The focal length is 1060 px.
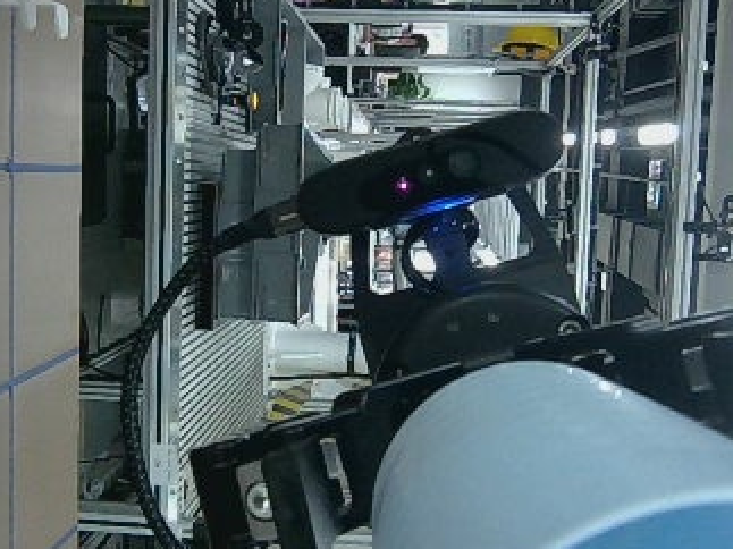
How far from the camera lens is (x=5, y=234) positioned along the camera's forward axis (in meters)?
1.109

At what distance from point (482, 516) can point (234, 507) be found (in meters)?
0.117

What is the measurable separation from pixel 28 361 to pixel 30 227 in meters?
0.152

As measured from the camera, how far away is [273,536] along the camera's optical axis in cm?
26.1

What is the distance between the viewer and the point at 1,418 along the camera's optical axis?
1115 mm

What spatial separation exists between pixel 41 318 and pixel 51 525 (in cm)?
26.5

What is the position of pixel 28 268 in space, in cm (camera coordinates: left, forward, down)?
(37.9, 117.4, -0.6)

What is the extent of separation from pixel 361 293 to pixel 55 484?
1.048 metres

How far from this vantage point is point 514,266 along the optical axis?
0.318 m

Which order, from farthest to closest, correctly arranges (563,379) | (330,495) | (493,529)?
(330,495)
(563,379)
(493,529)

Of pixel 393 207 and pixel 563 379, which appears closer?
pixel 563 379

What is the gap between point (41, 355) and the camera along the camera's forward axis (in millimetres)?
1225

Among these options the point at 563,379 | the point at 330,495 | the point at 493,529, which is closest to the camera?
the point at 493,529

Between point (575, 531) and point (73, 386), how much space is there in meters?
1.278

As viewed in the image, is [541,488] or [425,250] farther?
[425,250]

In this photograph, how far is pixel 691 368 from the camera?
25.5 cm

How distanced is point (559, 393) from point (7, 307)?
101.9cm

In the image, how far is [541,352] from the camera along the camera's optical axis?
0.942 ft

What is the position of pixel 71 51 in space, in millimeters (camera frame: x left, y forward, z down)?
(360, 1279, -273)

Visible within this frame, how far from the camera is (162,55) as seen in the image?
1866 millimetres

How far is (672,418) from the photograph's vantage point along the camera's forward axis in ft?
0.552

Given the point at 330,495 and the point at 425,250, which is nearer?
the point at 330,495

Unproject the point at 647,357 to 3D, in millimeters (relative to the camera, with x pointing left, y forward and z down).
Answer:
(-68, 262, 20)
